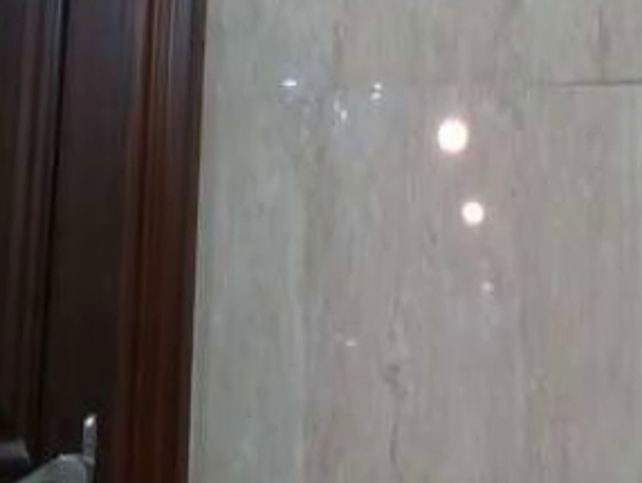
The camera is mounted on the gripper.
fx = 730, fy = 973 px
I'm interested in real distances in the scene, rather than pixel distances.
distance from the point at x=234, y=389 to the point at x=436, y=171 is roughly 8 in
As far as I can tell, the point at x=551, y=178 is 21 in from the camera.
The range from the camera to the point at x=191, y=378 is 22 in.
